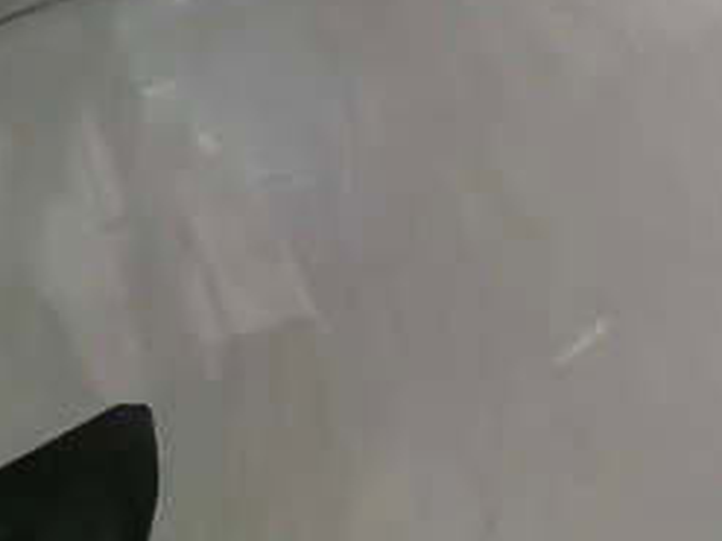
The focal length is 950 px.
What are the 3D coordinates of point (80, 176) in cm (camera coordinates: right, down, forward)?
(-7.7, -2.6, 26.6)

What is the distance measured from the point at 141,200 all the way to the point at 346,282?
0.069 metres

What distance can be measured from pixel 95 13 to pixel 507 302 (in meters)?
0.201

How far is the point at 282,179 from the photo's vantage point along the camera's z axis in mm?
242

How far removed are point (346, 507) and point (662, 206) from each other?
0.308 ft

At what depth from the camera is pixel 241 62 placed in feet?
0.930

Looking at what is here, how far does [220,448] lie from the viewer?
0.627 feet

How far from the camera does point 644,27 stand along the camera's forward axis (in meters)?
0.247

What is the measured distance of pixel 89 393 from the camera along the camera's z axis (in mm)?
211

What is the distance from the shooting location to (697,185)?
20.5 cm

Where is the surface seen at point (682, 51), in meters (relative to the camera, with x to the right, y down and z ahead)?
(0.082, -0.055, 0.237)

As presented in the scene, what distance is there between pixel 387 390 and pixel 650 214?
69 millimetres

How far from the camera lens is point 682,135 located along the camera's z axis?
0.709ft

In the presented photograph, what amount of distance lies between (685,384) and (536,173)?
0.221 ft

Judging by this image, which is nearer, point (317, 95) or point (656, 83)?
point (656, 83)

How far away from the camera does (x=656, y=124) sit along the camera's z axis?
8.71 inches

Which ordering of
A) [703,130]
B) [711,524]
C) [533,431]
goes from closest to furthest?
[711,524] < [533,431] < [703,130]

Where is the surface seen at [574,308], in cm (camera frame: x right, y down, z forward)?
(4.4, 0.8, 19.1)

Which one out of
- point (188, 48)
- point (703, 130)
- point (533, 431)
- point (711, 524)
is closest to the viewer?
point (711, 524)

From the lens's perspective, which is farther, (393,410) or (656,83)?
(656,83)

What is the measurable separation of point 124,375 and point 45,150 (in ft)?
0.317

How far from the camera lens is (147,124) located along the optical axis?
27.5 centimetres

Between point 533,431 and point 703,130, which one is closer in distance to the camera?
point 533,431
